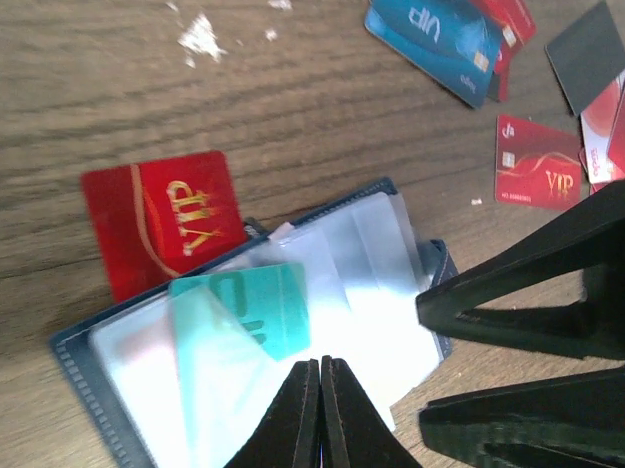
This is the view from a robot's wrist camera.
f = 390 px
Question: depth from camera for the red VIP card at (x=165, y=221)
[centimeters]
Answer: About 15.3 centimeters.

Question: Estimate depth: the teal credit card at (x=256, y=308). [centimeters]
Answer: About 15.4 centimeters.

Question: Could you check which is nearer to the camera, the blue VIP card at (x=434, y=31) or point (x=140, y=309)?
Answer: Point (x=140, y=309).

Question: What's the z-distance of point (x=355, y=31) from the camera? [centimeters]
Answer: About 19.3 centimeters.

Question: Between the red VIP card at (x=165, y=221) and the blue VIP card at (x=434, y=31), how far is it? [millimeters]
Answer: About 173 millimeters.

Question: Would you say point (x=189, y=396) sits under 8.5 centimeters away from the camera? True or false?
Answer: False.

